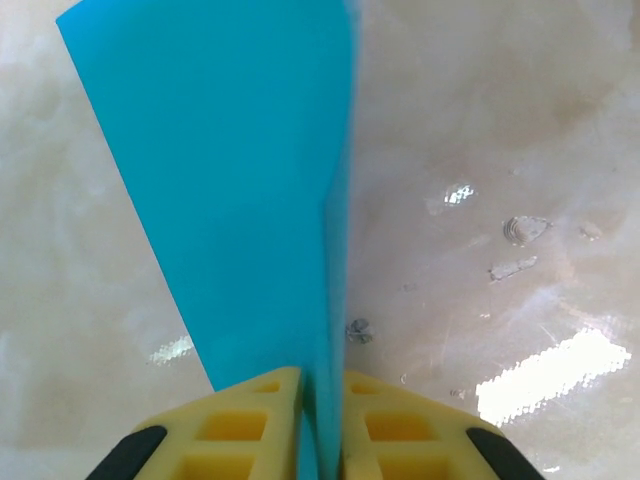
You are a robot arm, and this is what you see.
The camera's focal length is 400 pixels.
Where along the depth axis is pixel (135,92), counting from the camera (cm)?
Around 11.0 cm.
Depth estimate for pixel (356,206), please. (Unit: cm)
Around 10.2 cm.
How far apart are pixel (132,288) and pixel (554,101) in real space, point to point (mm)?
Around 121 mm.
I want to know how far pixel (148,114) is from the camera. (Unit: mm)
Around 110 mm.
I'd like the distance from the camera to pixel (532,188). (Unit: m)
Around 0.095 m.
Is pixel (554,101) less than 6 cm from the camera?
No.
